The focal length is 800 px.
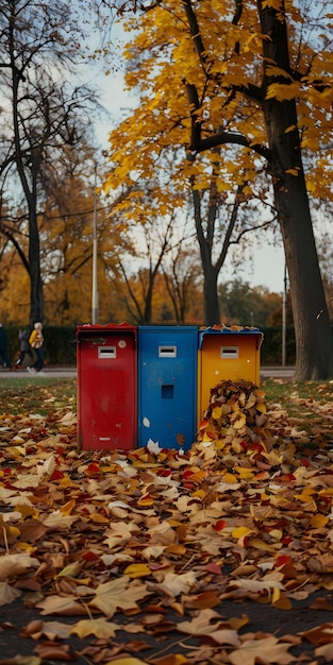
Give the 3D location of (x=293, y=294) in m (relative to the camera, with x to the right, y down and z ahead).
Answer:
(2.28, -0.68, 14.45)

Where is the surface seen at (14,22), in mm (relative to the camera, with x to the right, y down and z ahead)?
(-3347, -6823, 17609)

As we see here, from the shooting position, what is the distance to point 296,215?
14.1 meters

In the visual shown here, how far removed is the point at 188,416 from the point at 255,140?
7.84 m

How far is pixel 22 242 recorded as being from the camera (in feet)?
144

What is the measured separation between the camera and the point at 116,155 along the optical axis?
13977mm

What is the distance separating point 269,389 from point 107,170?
2100 cm

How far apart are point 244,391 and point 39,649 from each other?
4062mm

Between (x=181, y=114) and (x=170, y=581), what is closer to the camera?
(x=170, y=581)

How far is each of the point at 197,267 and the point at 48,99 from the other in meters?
31.1

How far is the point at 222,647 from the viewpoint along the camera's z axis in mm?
3037

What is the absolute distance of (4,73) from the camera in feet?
85.6

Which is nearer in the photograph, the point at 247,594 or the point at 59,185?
the point at 247,594

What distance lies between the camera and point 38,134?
27.9 metres

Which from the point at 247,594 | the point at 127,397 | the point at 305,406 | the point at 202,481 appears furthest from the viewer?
the point at 305,406

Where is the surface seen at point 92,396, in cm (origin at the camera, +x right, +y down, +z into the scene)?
(-67, 58, 721)

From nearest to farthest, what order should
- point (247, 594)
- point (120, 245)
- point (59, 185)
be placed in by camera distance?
point (247, 594), point (59, 185), point (120, 245)

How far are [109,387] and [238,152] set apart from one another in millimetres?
10718

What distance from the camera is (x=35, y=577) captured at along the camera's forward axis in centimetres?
379

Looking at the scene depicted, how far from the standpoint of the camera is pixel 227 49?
12438 millimetres

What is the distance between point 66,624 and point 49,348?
32.5 metres

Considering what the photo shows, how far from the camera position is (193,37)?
12.2 m

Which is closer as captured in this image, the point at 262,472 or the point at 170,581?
the point at 170,581
